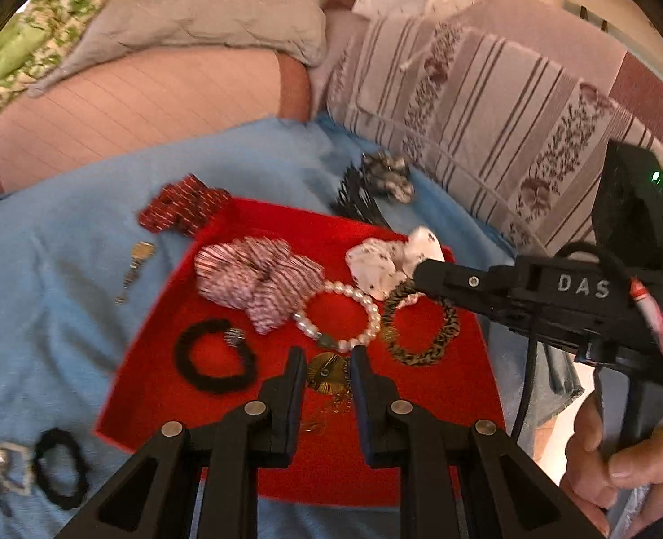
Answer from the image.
<question>Depth of the red mat at (450, 387) from the viewer? Report lengths in mm.</question>
<answer>187 millimeters</answer>
<question>How far is the gold disc pendant from where the picture was taken? Report lengths in mm.</question>
<answer>120 millimeters</answer>
<question>Given the surface at (342, 493) and the surface at (407, 104), return the one closer to the camera.</question>
<answer>the surface at (342, 493)</answer>
<question>Where in the image do you see a small key-like charm, and how far from the camera (in mm)?</question>
<answer>(136, 266), 207 millimeters</answer>
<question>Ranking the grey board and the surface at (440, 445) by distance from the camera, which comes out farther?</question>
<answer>I can't answer that: there isn't a grey board in the photo.</answer>
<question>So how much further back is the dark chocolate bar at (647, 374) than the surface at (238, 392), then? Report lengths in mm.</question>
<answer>I can't see the dark chocolate bar here.</answer>
<question>So how far is the surface at (204, 382) from the surface at (445, 258)? Report lengths in mm.</question>
<answer>247 millimeters</answer>
